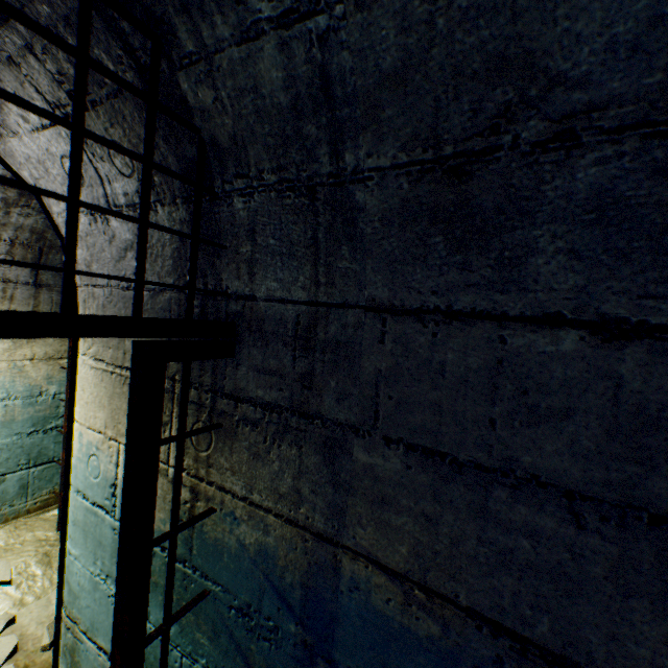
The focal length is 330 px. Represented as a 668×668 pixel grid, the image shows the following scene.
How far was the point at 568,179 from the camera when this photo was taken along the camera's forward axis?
23.9 inches

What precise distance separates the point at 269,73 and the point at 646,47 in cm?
70

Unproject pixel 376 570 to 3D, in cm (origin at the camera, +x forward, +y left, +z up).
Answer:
(88, -11, -62)

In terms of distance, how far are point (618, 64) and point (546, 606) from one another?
99 cm

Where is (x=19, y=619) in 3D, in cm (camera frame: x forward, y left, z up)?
(225, 212, -193)

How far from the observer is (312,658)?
0.98 m

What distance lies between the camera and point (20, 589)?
2.41 m

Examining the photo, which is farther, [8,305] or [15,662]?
[8,305]

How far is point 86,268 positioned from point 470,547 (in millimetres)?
1831

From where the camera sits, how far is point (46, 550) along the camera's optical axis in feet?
8.96

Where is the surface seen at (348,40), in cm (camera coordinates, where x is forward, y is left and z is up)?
(68, -3, 60)

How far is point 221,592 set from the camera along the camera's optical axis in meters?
1.16

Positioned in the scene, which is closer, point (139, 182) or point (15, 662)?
point (139, 182)

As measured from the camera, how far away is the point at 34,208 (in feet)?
8.63

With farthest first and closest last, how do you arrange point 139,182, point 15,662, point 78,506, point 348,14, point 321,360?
point 15,662
point 78,506
point 139,182
point 321,360
point 348,14

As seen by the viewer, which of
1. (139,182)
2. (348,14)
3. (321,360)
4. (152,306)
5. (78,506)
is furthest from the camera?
(78,506)

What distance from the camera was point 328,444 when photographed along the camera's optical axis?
0.96 meters

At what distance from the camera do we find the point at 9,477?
9.53 feet

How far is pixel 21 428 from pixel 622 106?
4.19 m

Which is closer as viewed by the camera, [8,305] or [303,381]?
[303,381]

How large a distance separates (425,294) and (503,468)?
0.42 m

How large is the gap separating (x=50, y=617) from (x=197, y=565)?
2110mm

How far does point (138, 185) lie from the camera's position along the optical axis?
120 centimetres
